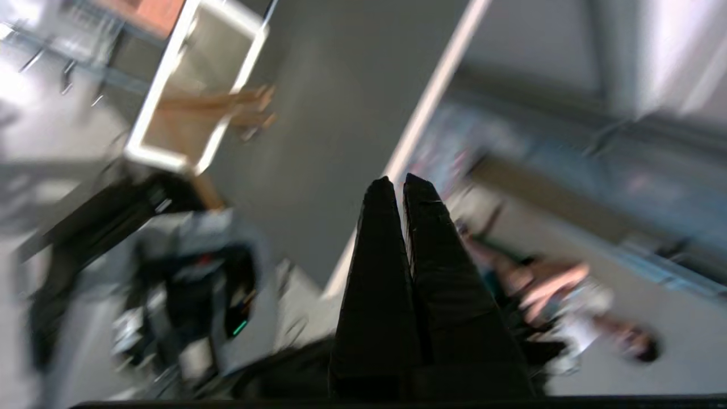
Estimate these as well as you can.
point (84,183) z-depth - 85.3 centimetres.
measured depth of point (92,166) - 85.0 centimetres.
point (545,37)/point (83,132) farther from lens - Point (83,132).
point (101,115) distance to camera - 81.6 centimetres.
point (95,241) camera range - 73.4 centimetres.
